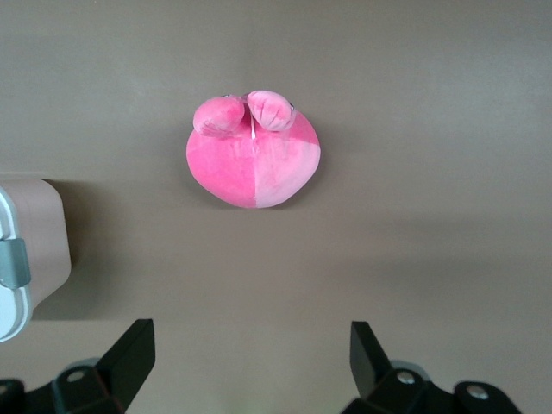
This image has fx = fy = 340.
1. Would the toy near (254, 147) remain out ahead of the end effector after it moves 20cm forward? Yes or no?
yes
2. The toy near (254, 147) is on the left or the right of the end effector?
left
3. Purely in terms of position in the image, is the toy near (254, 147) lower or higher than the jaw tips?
higher
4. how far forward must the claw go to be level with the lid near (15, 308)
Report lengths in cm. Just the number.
26.8
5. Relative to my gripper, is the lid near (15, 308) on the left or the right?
left
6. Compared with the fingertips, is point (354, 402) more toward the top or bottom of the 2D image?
bottom
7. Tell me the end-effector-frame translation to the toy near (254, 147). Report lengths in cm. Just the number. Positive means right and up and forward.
[-1.6, 10.5, 24.9]
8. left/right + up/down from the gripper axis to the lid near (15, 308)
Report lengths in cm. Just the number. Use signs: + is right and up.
[-33.5, -10.4]
